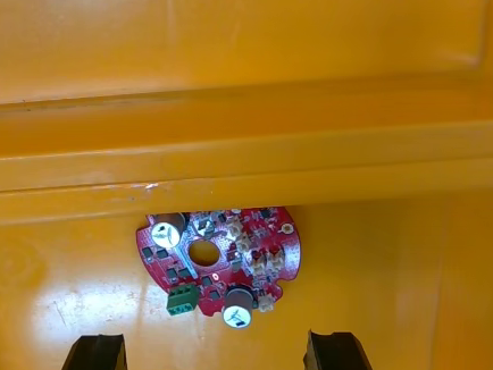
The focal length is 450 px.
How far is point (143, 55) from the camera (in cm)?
22.2
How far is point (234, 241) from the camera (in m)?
0.240
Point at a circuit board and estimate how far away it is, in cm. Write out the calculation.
Position in the image: (253, 251)
Opposite edges: (146, 268), (300, 257)
Apparent size = √((300 - 146)² + (268 - 257)²) = 154 px
Physical size ≈ 8.9 cm
Depth = focal length · physical size / apparent size = 450 · 8.9 / 154 = 26.0 cm
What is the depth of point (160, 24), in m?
0.217
